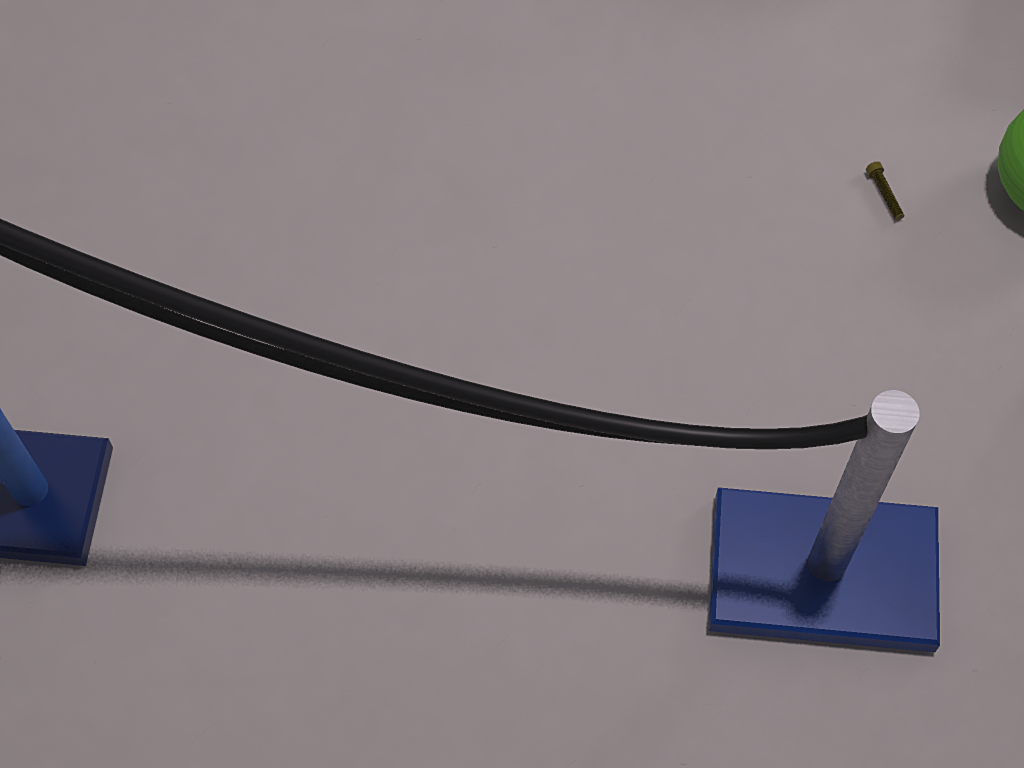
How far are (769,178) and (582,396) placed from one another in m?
0.174

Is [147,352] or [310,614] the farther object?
[147,352]

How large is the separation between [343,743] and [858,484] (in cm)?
27.5

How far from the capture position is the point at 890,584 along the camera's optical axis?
0.819 metres

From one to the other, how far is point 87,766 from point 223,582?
0.109 meters

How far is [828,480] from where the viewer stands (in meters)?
0.860

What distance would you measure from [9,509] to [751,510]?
0.372m

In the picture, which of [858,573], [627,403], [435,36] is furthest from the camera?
[435,36]

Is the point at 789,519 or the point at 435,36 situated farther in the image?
the point at 435,36

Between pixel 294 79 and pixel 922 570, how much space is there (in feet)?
1.484

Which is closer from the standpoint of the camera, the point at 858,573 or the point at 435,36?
the point at 858,573

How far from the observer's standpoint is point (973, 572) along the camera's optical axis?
837mm

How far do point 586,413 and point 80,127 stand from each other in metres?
0.414

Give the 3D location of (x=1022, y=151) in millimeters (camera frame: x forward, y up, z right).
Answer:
(891, 124, 272)

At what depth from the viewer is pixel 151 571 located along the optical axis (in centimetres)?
84.1

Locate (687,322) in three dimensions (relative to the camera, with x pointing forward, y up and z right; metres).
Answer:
(0.903, 0.033, 0.095)

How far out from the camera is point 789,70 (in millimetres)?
978

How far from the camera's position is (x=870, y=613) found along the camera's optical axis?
2.665 feet

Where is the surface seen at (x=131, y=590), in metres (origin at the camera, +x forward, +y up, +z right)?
(0.836, -0.103, -0.190)

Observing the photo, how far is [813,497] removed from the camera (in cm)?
84.0

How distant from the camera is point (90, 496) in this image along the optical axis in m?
0.843

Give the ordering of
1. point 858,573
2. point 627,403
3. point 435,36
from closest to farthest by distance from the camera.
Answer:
point 858,573, point 627,403, point 435,36

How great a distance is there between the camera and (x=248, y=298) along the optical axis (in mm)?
911
